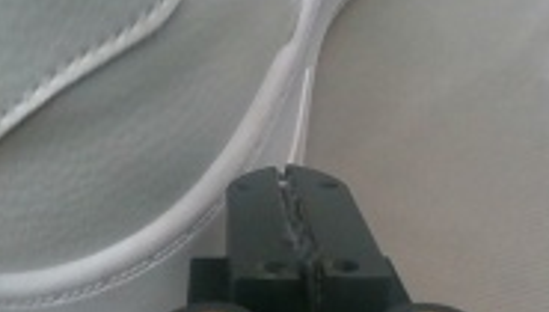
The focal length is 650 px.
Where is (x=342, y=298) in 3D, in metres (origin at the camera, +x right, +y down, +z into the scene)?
(0.008, 0.017, 0.079)

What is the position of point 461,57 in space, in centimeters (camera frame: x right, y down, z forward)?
(5.3, -2.8, 19.1)

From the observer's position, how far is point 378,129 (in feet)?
0.598

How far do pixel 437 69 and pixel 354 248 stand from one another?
4.59 inches

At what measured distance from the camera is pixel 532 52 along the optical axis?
0.188m

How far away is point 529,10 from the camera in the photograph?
0.647 feet

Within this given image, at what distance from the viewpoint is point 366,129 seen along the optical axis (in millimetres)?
183

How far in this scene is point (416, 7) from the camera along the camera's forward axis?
208 mm

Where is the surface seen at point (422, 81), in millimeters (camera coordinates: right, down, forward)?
(42, -21, 189)

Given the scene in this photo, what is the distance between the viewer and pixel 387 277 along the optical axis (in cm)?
7.9

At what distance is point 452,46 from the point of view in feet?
0.639

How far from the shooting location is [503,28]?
195 mm

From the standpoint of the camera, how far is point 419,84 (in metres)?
0.189
